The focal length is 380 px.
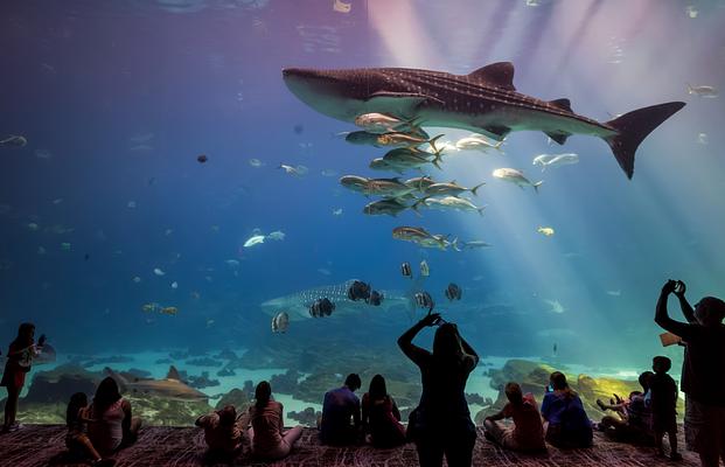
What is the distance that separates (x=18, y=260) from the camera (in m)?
45.0

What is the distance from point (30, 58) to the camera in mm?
27969

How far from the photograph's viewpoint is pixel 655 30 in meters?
21.1

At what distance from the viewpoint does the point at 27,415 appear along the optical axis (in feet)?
37.5

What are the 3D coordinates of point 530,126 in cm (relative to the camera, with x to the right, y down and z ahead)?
(230, -146, 514)

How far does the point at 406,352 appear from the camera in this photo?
3.14m

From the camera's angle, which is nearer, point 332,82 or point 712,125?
point 332,82

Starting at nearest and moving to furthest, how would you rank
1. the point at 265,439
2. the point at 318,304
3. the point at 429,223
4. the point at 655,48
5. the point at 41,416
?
the point at 265,439, the point at 318,304, the point at 41,416, the point at 655,48, the point at 429,223

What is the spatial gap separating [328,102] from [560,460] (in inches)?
194

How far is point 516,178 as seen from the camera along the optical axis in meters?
11.5

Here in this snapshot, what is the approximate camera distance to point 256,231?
2141 centimetres

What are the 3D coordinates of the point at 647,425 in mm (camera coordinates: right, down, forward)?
(3453, 2328, 4559)

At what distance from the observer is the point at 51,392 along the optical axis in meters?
13.0

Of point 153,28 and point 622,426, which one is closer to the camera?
point 622,426

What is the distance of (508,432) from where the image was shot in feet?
14.8

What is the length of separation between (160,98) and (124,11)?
16.9 meters

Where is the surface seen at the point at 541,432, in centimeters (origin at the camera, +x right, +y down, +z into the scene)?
(203, 227, 428)

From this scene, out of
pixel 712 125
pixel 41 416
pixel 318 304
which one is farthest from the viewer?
pixel 712 125

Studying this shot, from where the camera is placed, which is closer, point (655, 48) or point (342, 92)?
point (342, 92)

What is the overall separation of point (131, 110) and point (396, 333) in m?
35.2

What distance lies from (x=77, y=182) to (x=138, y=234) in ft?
75.0

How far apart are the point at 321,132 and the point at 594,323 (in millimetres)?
41558

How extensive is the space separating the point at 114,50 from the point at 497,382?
106 ft
